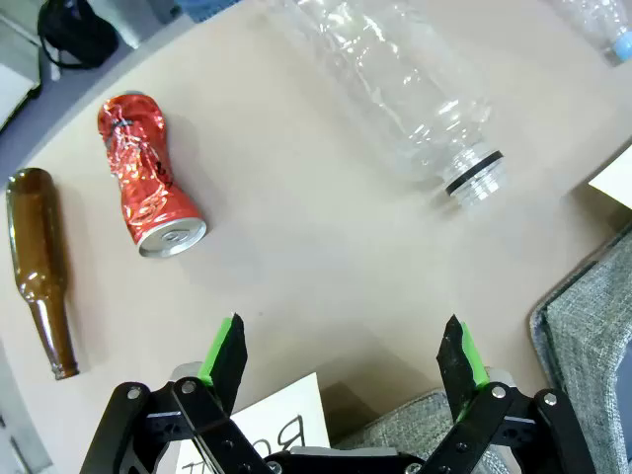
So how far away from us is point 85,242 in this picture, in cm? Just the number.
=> 28.1
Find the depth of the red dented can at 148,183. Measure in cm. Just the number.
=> 22.4
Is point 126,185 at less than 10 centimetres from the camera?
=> No
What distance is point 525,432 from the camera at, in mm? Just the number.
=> 85
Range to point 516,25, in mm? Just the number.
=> 240
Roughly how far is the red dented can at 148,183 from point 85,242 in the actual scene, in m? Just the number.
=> 0.119
